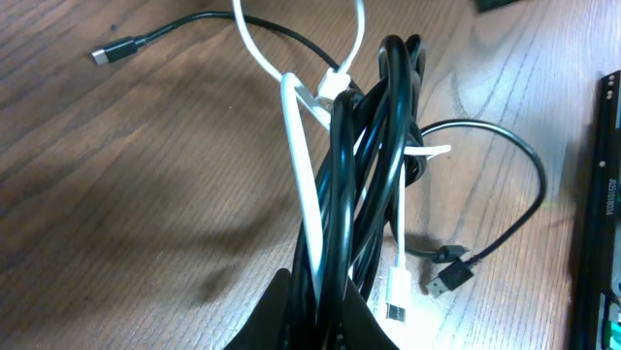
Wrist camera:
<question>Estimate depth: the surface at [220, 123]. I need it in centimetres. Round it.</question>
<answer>about 21 cm</answer>
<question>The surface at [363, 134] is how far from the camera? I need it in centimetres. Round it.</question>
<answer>about 9 cm</answer>
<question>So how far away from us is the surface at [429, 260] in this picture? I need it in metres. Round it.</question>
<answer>about 0.25 m</answer>
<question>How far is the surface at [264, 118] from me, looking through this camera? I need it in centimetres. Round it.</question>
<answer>about 23 cm</answer>
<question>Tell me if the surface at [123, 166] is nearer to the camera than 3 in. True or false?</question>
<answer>false</answer>
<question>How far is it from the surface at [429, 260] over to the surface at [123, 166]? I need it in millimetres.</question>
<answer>about 223 mm</answer>
